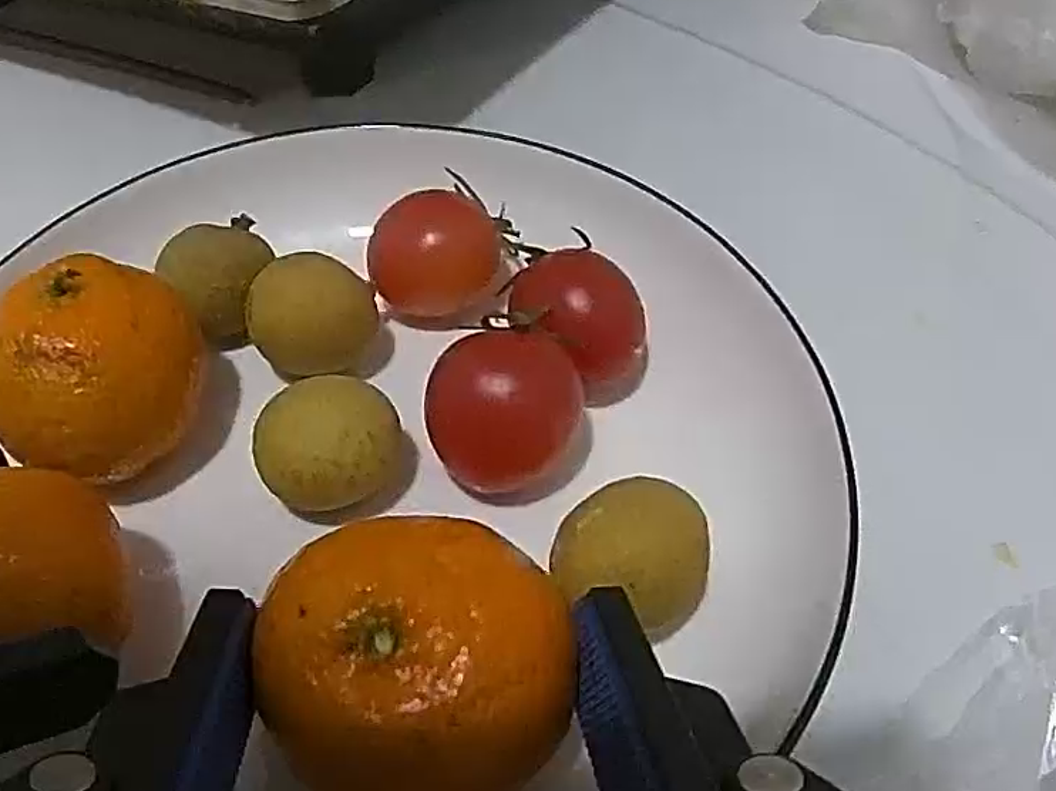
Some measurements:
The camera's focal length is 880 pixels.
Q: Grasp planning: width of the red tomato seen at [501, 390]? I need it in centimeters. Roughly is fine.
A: 3 centimeters
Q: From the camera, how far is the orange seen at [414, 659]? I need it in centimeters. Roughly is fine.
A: 10 centimeters
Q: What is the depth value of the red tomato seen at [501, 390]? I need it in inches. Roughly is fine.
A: 6 inches
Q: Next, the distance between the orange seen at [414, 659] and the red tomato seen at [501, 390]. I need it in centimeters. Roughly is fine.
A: 6 centimeters
